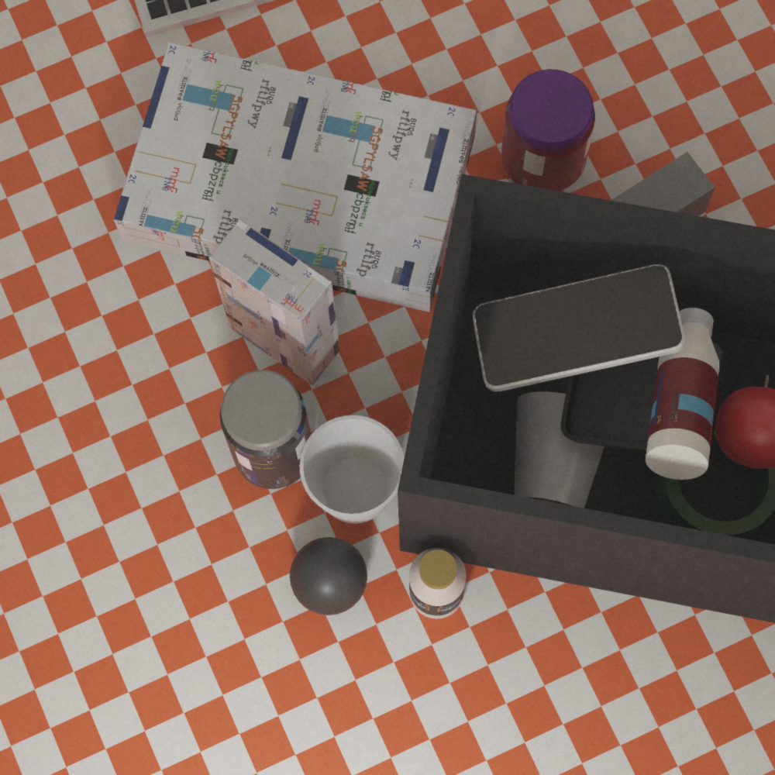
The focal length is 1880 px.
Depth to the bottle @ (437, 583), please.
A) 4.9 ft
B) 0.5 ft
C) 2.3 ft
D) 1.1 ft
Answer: A
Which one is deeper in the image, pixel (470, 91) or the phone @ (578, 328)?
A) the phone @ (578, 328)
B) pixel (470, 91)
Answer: B
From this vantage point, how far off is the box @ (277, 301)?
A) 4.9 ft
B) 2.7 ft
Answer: A
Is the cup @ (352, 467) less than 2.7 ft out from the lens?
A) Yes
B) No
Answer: B
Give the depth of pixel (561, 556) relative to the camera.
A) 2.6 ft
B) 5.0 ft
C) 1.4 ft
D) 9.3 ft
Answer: B
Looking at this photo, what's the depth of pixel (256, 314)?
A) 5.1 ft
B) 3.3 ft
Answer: A
